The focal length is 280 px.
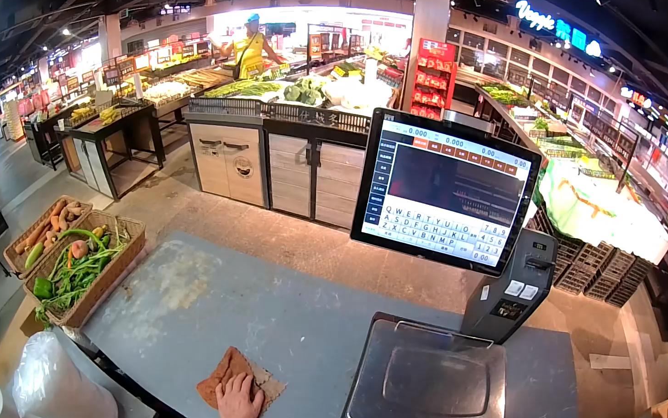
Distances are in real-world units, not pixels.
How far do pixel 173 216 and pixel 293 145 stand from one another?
1166mm

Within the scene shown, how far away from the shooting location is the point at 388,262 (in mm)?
1866

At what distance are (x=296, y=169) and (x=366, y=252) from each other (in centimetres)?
75.6

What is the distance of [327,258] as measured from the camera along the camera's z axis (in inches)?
74.00

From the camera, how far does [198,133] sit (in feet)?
6.498

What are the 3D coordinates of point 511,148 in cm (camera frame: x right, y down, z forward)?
(34.1, -11.5, 45.2)

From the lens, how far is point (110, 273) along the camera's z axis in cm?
65.2

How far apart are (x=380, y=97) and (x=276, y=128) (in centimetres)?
77.5

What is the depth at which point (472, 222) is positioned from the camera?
0.513 metres

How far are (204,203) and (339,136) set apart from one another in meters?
1.305

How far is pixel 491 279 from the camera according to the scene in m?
0.572

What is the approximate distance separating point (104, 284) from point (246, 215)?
59.98 inches

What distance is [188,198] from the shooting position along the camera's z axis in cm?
225.9

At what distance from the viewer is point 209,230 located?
1.952 m

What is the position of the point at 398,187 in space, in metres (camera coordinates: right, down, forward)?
(0.252, -0.082, 1.076)

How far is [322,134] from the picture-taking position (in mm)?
1734

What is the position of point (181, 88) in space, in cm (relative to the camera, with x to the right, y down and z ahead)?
(-173.3, -141.0, 268.9)
